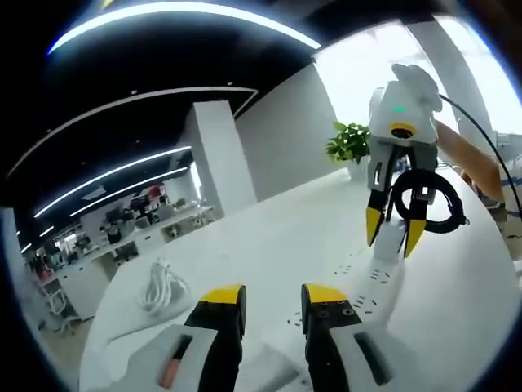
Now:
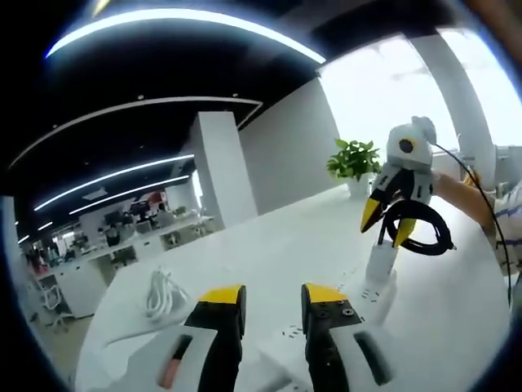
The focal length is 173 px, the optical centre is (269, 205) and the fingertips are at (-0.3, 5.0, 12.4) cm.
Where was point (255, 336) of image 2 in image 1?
[258, 327]
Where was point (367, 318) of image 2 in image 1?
[377, 301]
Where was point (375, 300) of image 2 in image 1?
[385, 281]
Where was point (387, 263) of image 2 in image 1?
[395, 241]
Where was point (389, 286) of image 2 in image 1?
[399, 265]
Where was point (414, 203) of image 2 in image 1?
[422, 173]
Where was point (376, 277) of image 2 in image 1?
[384, 256]
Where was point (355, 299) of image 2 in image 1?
[362, 281]
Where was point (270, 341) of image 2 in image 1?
[274, 331]
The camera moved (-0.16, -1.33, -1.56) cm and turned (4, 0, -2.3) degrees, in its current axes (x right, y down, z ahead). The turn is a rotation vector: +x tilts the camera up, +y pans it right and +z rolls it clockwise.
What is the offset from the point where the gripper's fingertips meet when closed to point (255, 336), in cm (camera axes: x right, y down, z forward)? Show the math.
Same point in image 1: (258, 327)
Lens distortion: too large to triangulate
Depth by eye ≈ 17.9 cm
Right of the camera ≈ -1.8 cm
Down from the camera ≈ 17.1 cm
Offset = (right, down, depth) - fingertips = (-1.8, 17.1, 17.9) - (-0.3, 5.0, 12.4) = (-1.5, 12.1, 5.5) cm
Between the fingers? no
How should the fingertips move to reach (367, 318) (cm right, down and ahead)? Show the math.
Same point in image 1: (377, 301)
Lens distortion: too large to triangulate
Depth by eye ≈ 14.2 cm
Right of the camera ≈ 11.3 cm
Down from the camera ≈ 12.8 cm
Offset = (right, down, depth) - fingertips = (11.3, 12.8, 14.2) - (-0.3, 5.0, 12.4) = (11.6, 7.8, 1.8) cm
Between the fingers? no
